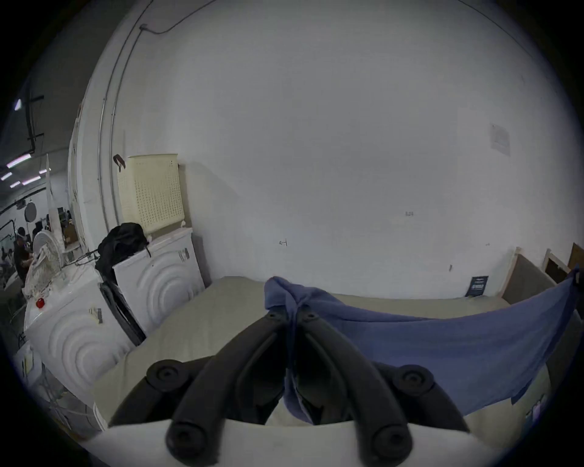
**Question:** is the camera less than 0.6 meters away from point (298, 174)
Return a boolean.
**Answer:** false

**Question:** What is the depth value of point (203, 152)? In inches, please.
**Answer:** approximately 35.9 inches

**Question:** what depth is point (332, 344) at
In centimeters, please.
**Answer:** approximately 6.7 centimeters

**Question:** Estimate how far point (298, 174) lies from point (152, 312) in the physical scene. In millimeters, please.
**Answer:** approximately 1070 millimeters

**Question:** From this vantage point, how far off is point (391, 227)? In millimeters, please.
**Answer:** approximately 748 millimeters

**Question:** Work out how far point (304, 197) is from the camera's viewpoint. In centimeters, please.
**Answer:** approximately 83.1 centimeters

